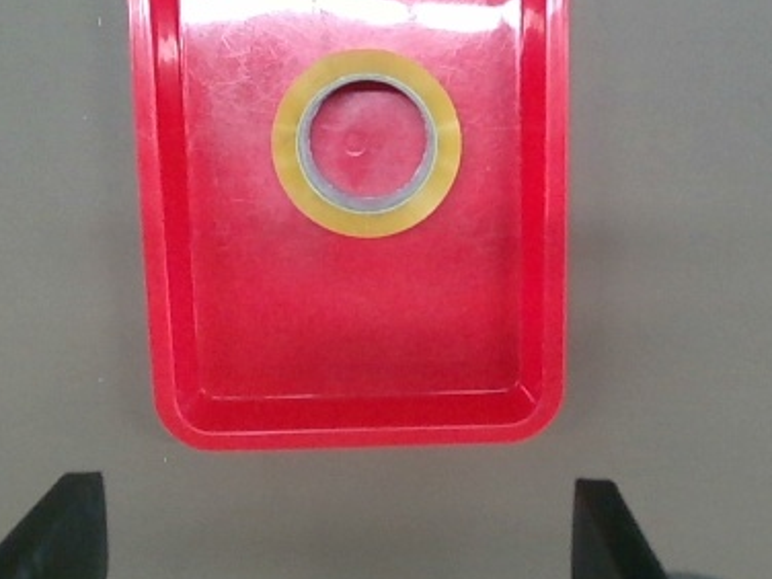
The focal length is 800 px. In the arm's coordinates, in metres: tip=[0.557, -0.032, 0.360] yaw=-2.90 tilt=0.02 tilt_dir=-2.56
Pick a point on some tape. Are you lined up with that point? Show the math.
Tape: pixel (364, 216)
Going straight down, the gripper lands at: (368, 238)
Error right in the image ≈ -0.002 m
Error up in the image ≈ 0.021 m
Image right, in the arm's axes = (cos(yaw), sin(yaw)) = (cos(-2.90), sin(-2.90)) = (-0.971, -0.239)
Image up, in the arm's axes = (-sin(yaw), cos(yaw)) = (0.239, -0.971)
Move = error right * image right + error up * image up = -0.002 * (-0.971, -0.239) + 0.021 * (0.239, -0.971) = (0.007, -0.020) m
New position = tip + move = (0.557, -0.032) + (0.007, -0.020) = (0.564, -0.052) m
Length of the move = sqrt(0.007^2 + (-0.020)^2) = 0.021 m
Lined up (within 0.02 m)? 0.021 >= 0.02, so no
